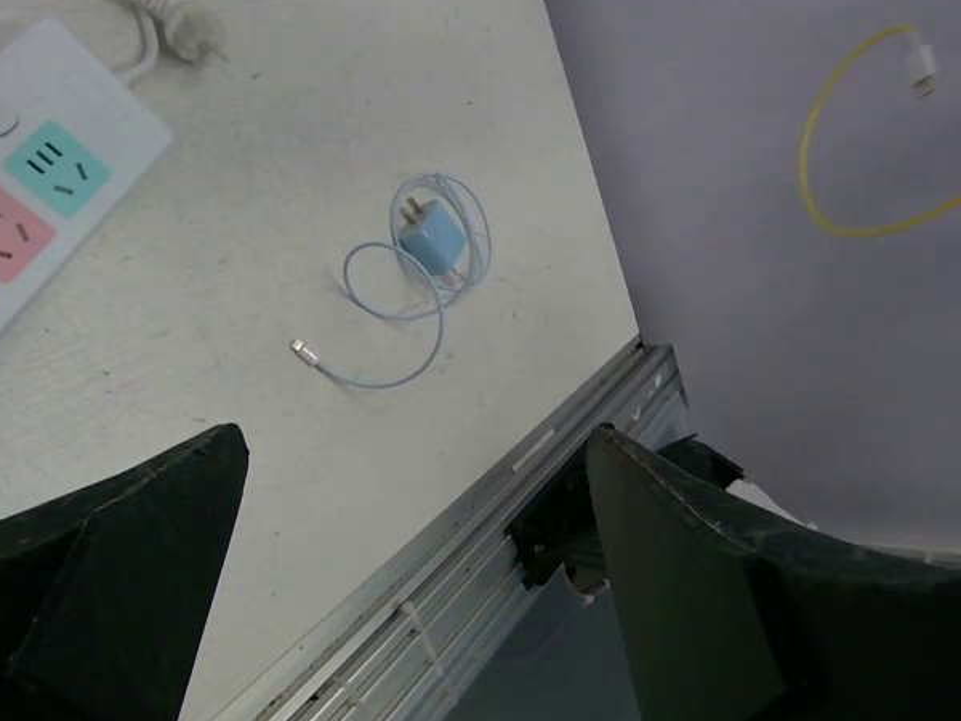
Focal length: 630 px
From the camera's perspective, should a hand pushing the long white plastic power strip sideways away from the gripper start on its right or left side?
right

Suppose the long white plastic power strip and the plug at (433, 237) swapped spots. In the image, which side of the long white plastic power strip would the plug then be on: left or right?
left

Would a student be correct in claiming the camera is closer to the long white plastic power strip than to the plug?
yes

